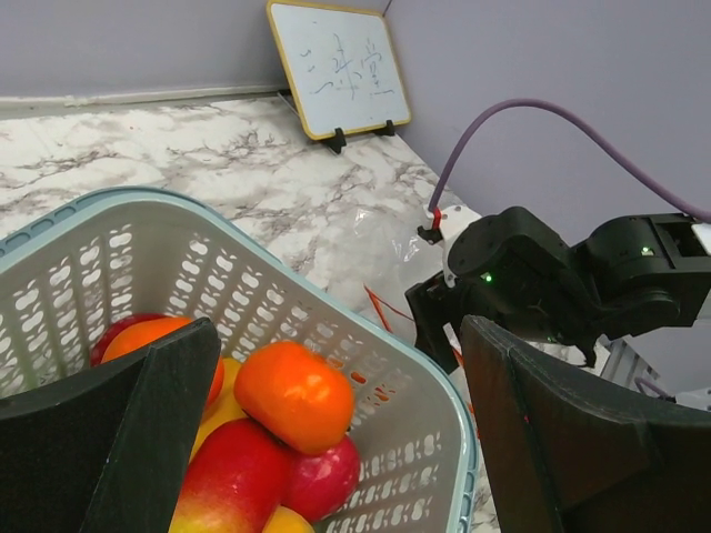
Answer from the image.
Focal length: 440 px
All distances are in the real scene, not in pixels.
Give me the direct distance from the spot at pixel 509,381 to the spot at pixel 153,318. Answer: The straight-line distance between the spot at pixel 509,381 and the spot at pixel 153,318 is 12.3 inches.
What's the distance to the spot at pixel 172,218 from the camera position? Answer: The image puts the spot at pixel 172,218 at a depth of 11.6 inches.
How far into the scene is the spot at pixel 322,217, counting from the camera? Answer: The camera is separated from the spot at pixel 322,217 by 24.2 inches.
